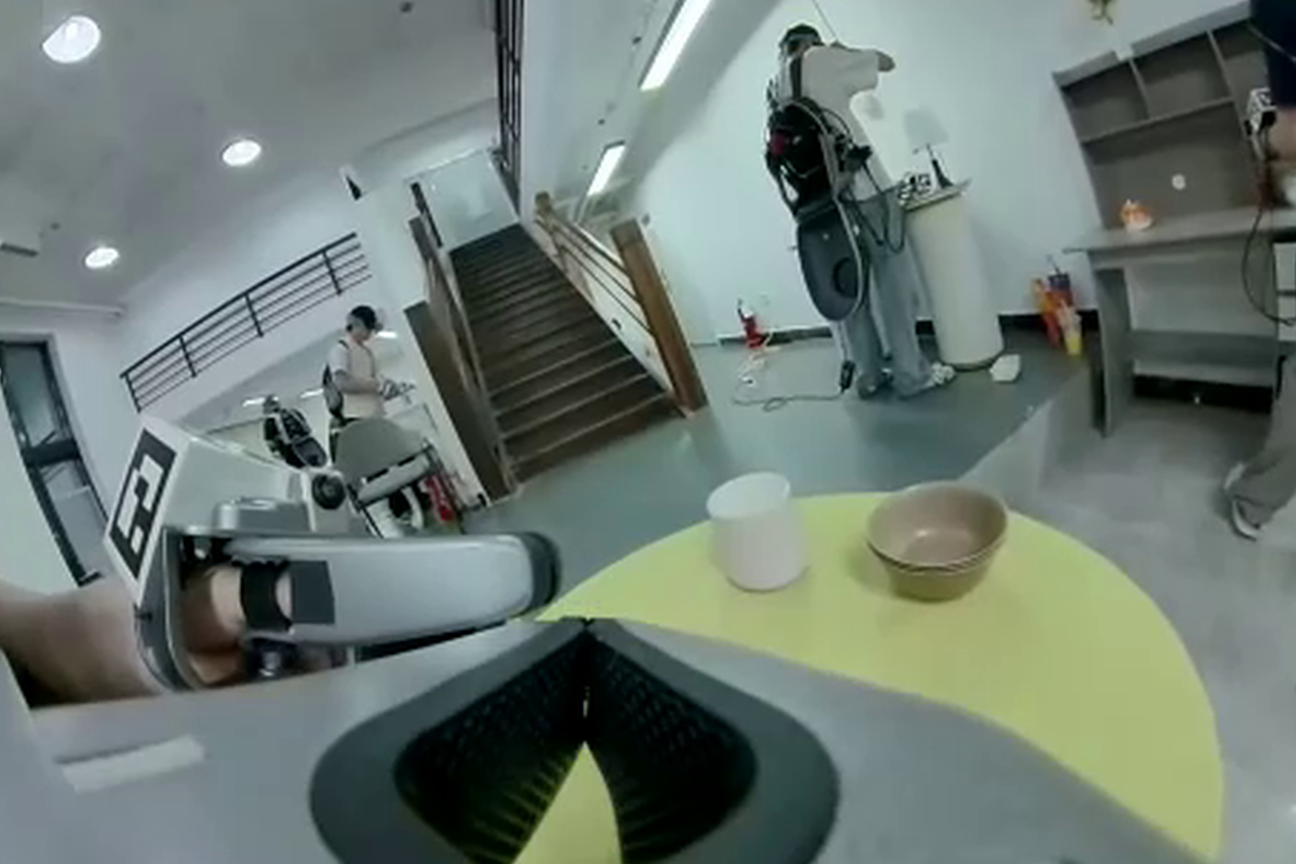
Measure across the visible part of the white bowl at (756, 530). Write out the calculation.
True size ≈ 8.2 cm
Opposite edges: (712, 543), (798, 522)
Size in pixels = √((798 - 712)² + (543 - 522)²) = 89 px
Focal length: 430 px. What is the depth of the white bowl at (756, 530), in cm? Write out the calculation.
Distance = focal length · true size / size in pixels = 430 · 8.2 / 89 = 39.6 cm
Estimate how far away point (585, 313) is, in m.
3.925
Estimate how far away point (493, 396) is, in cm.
327.7
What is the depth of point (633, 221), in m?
2.545
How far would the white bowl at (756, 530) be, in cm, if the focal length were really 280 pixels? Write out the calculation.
Distance = focal length · true size / size in pixels = 280 · 8.2 / 89 = 25.8 cm
